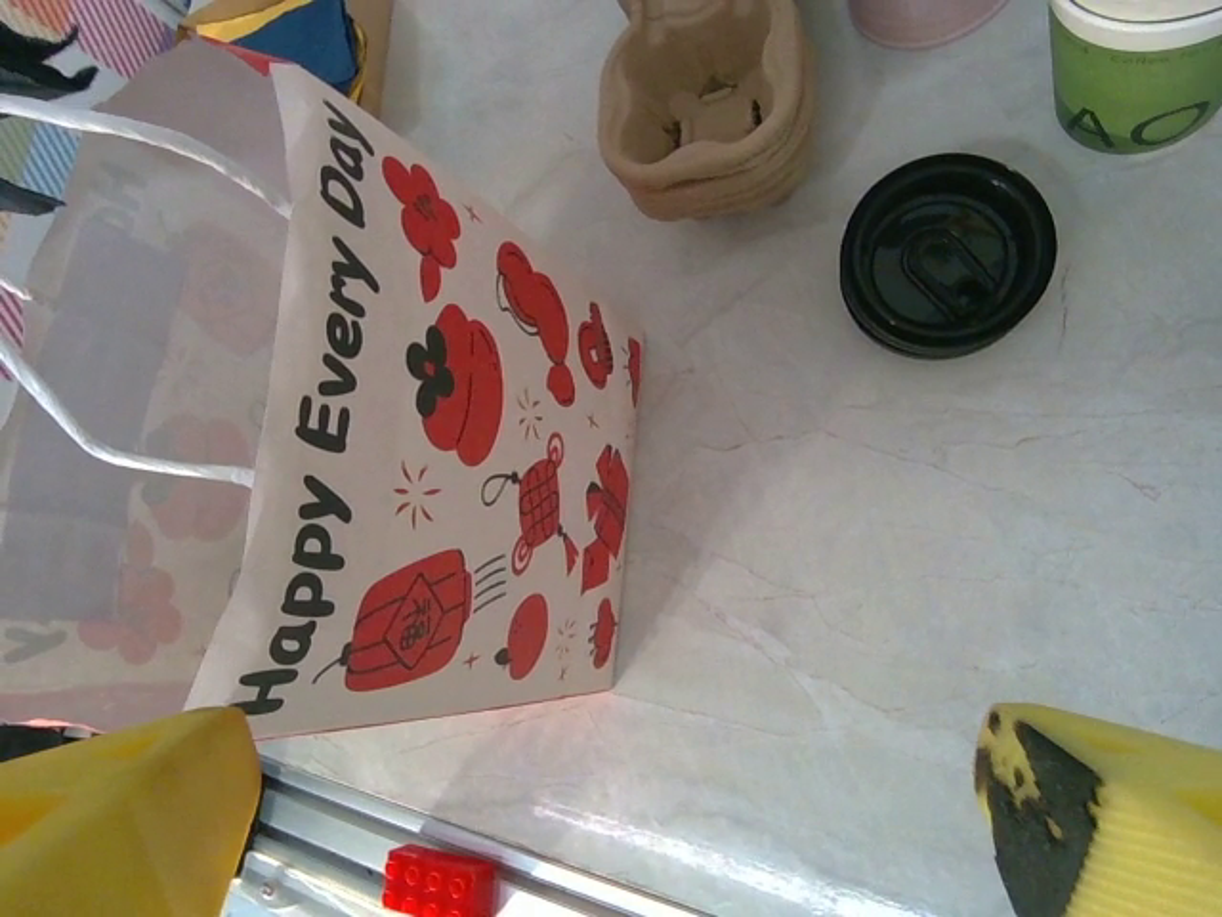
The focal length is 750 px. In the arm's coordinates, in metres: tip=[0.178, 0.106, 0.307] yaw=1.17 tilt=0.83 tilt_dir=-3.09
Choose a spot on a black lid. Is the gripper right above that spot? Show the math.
Black lid: pixel (948, 253)
Going straight down, the gripper lands at: (884, 685)
Error right in the picture ~ 0.052 m
Error up in the picture ~ 0.197 m
Picture right, in the arm's axes = (cos(yaw), sin(yaw)) = (cos(1.17), sin(1.17)) = (0.390, 0.921)
Picture up, in the arm's axes = (-sin(yaw), cos(yaw)) = (-0.921, 0.390)
Move = error right * picture right + error up * picture up = 0.052 * (0.390, 0.921) + 0.197 * (-0.921, 0.390) = (-0.161, 0.125) m
Goal = tip + move = (0.178, 0.106) + (-0.161, 0.125) = (0.017, 0.231) m
Distance to move = sqrt((-0.161)**2 + 0.125**2) = 0.204 m
Lined up (within 0.02 m)? 0.204 >= 0.02, so no
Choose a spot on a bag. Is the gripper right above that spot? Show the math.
Bag: pixel (440, 405)
Going straight down, the gripper lands at: (884, 685)
Error right in the picture ~ -0.112 m
Error up in the picture ~ 0.095 m
Picture right, in the arm's axes = (cos(yaw), sin(yaw)) = (cos(1.17), sin(1.17)) = (0.390, 0.921)
Picture up, in the arm's axes = (-sin(yaw), cos(yaw)) = (-0.921, 0.390)
Move = error right * picture right + error up * picture up = -0.112 * (0.390, 0.921) + 0.095 * (-0.921, 0.390) = (-0.131, -0.066) m
Goal = tip + move = (0.178, 0.106) + (-0.131, -0.066) = (0.047, 0.040) m
Distance to move = sqrt((-0.131)**2 + (-0.066)**2) = 0.147 m
Lined up (within 0.02 m)? 0.147 >= 0.02, so no
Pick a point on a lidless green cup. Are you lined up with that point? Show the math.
Lidless green cup: pixel (1135, 65)
Going straight down, the gripper lands at: (884, 685)
Error right in the picture ~ 0.122 m
Error up in the picture ~ 0.225 m
Picture right, in the arm's axes = (cos(yaw), sin(yaw)) = (cos(1.17), sin(1.17)) = (0.390, 0.921)
Picture up, in the arm's axes = (-sin(yaw), cos(yaw)) = (-0.921, 0.390)
Move = error right * picture right + error up * picture up = 0.122 * (0.390, 0.921) + 0.225 * (-0.921, 0.390) = (-0.160, 0.200) m
Goal = tip + move = (0.178, 0.106) + (-0.160, 0.200) = (0.018, 0.306) m
Distance to move = sqrt((-0.160)**2 + 0.200**2) = 0.256 m
Lined up (within 0.02 m)? 0.256 >= 0.02, so no
